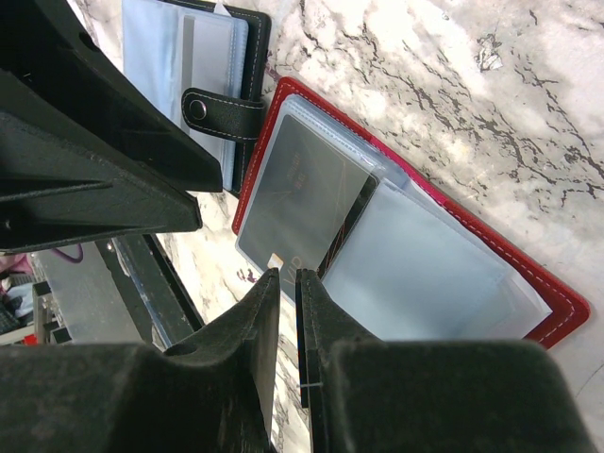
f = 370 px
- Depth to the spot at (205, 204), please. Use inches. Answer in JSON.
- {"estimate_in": 10.6}
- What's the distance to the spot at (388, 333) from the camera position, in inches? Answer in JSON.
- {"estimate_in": 6.3}
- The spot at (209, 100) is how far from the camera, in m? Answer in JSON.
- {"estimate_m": 0.185}
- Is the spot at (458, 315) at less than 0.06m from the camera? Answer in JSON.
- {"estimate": false}
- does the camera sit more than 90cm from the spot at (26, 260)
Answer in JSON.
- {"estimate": true}
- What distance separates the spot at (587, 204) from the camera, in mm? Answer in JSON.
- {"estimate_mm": 113}
